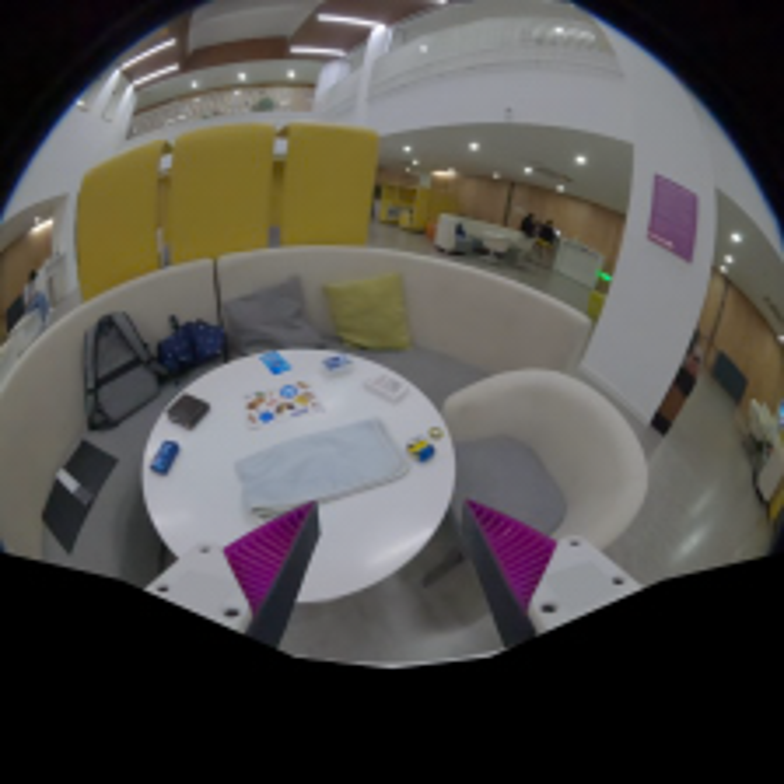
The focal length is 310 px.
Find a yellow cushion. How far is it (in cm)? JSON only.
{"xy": [365, 309], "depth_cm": 151.1}
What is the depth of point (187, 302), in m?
1.225
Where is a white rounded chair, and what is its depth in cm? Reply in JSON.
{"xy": [544, 439], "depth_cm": 102.1}
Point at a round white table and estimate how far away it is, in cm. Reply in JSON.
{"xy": [218, 519], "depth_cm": 50.7}
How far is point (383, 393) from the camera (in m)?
0.881
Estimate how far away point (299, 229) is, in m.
1.466
